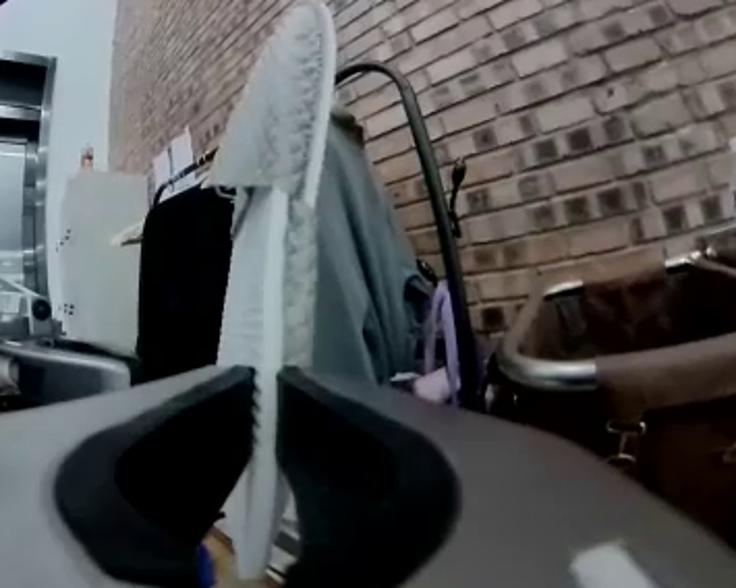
Operator: Depth check: which is nearer the camera, the spot at [492, 290] or the spot at [61, 257]? Answer in a sentence.
Robot: The spot at [492, 290] is closer.
Operator: What's the camera depth reading for the spot at [280, 170]? Tell me briefly.
Robot: Close to 11.8 cm.
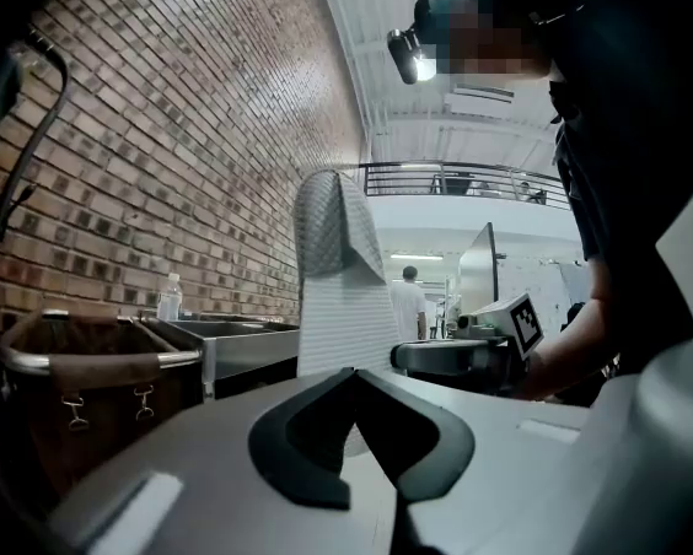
Operator: Depth check: which is nearer the camera, the spot at [278, 195] or the spot at [478, 182]? Answer in a sentence.
Robot: The spot at [278, 195] is closer.
Operator: What's the camera depth reading for the spot at [417, 136]? Tell me briefly.
Robot: Close to 375.1 cm.
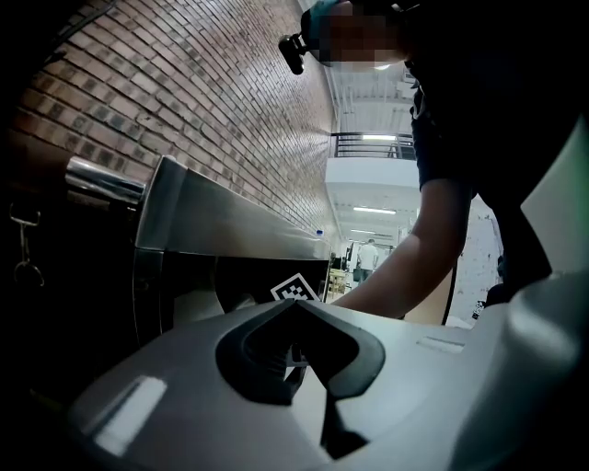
Operator: Depth check: which is nearer the camera, the spot at [226, 218] or the spot at [308, 123]? Answer in a sentence.
Robot: The spot at [226, 218] is closer.
Operator: What's the camera depth reading for the spot at [248, 172]? Tell me briefly.
Robot: Close to 78.6 cm.
